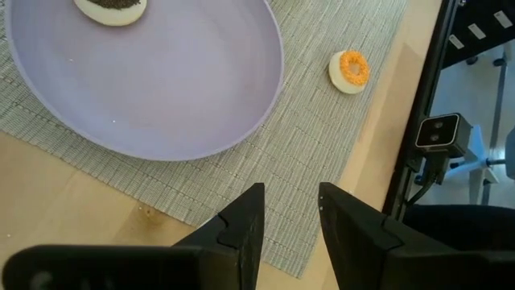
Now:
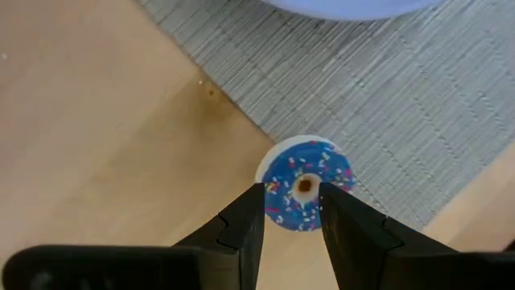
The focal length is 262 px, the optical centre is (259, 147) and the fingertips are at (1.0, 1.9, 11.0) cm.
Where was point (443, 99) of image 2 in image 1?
[290, 168]
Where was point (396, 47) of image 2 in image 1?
[250, 150]
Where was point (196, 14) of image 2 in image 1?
[129, 171]
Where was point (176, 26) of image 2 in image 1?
[118, 182]
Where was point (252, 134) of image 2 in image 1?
[180, 227]
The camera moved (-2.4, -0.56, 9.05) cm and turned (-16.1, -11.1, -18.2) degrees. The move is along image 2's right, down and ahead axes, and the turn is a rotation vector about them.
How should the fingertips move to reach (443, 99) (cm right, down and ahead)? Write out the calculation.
Same point in image 1: (290, 168)
Lens distortion: small
With the camera's turn undone = (290, 168) rotated by (16.1, 11.1, 18.2) degrees = (347, 112)
Shift in x = 347 - 443 = -96 px
Pixels from centre = 347 - 259 = 88 px
Depth = (focal length · move right - pixels from centre · move ahead) / shift = (262 · (-2.4) - 88 · 9.05) / (-96) = (-628.8 - 796.4) / (-96) = -1425.2 / (-96) = 14.8 cm
Right of the camera = (x - centre x) · depth / focal length = (443 - 259) · 14.8 / 262 = 10.4 cm
Down from the camera = (y - centre y) · depth / focal length = (99 - 147) · 14.8 / 262 = -2.7 cm
Offset = (right, down, depth) - fingertips = (10.4, -2.7, 14.8) - (1.0, 1.9, 11.0) = (9.4, -4.6, 3.8) cm
Would closing now pinch that exact spot? no
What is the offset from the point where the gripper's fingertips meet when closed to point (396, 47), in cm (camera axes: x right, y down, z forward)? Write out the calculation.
Same point in image 1: (250, 150)
Lens distortion: small
With the camera's turn undone = (250, 150) rotated by (16.1, 11.1, 18.2) degrees = (313, 80)
Shift in x = 313 - 396 = -83 px
Pixels from centre = 313 - 259 = 54 px
Depth = (focal length · move right - pixels from centre · move ahead) / shift = (262 · (-2.4) - 54 · 9.05) / (-83) = (-628.8 - 488.7) / (-83) = -1117.5 / (-83) = 13.5 cm
Right of the camera = (x - centre x) · depth / focal length = (396 - 259) · 13.5 / 262 = 7.1 cm
Down from the camera = (y - centre y) · depth / focal length = (47 - 147) · 13.5 / 262 = -5.2 cm
Offset = (right, down, depth) - fingertips = (7.1, -5.2, 13.5) - (1.0, 1.9, 11.0) = (6.1, -7.1, 2.5) cm
Would closing now pinch that exact spot? no
